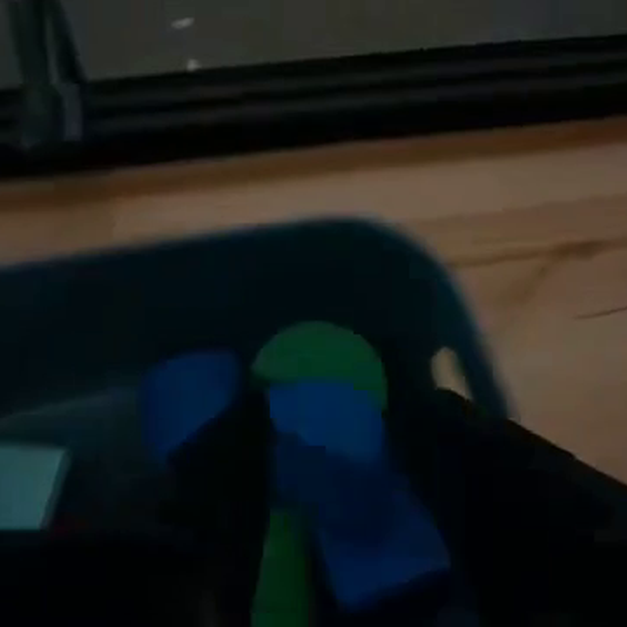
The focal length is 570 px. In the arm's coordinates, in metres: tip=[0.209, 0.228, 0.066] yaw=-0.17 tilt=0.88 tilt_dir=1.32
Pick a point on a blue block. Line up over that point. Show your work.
Blue block: pixel (350, 512)
Going straight down, the gripper lands at: (340, 445)
Error right in the image ~ 0.005 m
Error up in the image ~ -0.011 m
Image right, in the arm's axes = (cos(yaw), sin(yaw)) = (cos(-0.17), sin(-0.17)) = (0.986, -0.169)
Image up, in the arm's axes = (-sin(yaw), cos(yaw)) = (0.169, 0.986)
Move = error right * image right + error up * image up = 0.005 * (0.986, -0.169) + (-0.011) * (0.169, 0.986) = (0.003, -0.012) m
New position = tip + move = (0.209, 0.228) + (0.003, -0.012) = (0.212, 0.216) m
Length of the move = sqrt(0.003**2 + (-0.012)**2) = 0.012 m
Already lined up (within 0.02 m)? 0.012 < 0.02, so yes
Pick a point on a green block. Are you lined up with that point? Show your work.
Green block: pixel (319, 359)
Going straight down, the gripper lands at: (340, 445)
Error right in the image ~ -0.003 m
Error up in the image ~ 0.028 m
Image right, in the arm's axes = (cos(yaw), sin(yaw)) = (cos(-0.17), sin(-0.17)) = (0.986, -0.169)
Image up, in the arm's axes = (-sin(yaw), cos(yaw)) = (0.169, 0.986)
Move = error right * image right + error up * image up = -0.003 * (0.986, -0.169) + 0.028 * (0.169, 0.986) = (0.002, 0.028) m
New position = tip + move = (0.209, 0.228) + (0.002, 0.028) = (0.211, 0.256) m
Length of the move = sqrt(0.002**2 + 0.028**2) = 0.028 m
Lined up (within 0.02 m)? 0.028 >= 0.02, so no
